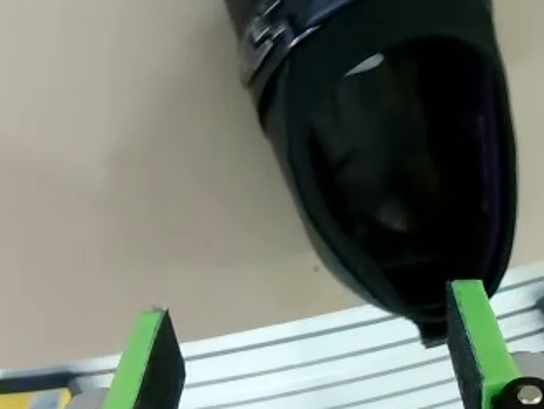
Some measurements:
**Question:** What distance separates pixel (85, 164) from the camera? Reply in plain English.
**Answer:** I'd estimate 25.8 centimeters.

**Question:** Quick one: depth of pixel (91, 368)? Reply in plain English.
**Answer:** It's 48.1 centimeters away.

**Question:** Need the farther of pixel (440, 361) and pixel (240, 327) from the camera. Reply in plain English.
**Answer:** Pixel (440, 361) is further.

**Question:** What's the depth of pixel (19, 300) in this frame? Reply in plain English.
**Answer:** It's roughly 28.8 centimeters from the lens.

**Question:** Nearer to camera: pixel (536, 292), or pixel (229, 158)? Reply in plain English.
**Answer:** That's pixel (229, 158).

